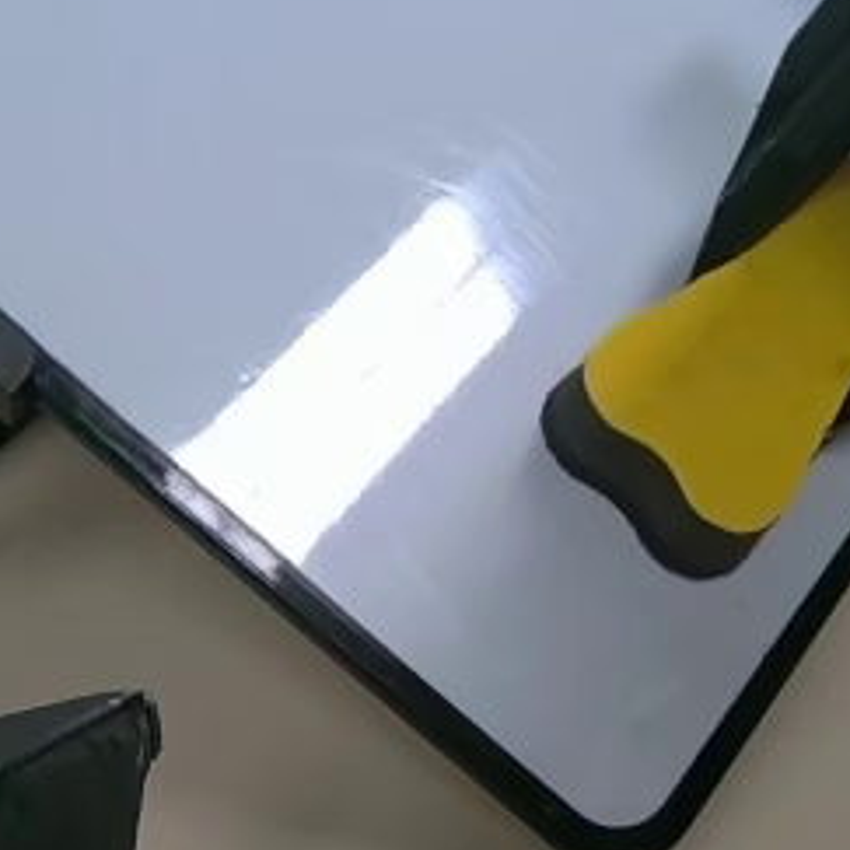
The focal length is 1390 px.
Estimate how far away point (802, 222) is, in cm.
20.4
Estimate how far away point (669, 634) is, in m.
0.192
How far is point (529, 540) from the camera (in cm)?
19.0
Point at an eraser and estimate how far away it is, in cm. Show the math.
Pixel: (750, 393)
Edge pixels: (682, 288), (830, 428)
Apparent size = sqrt((830 - 682)**2 + (428 - 288)**2) = 204 px
Real size ~ 2.9 cm
Depth = focal length * real size / apparent size = 1390 * 2.9 / 204 = 19.8 cm
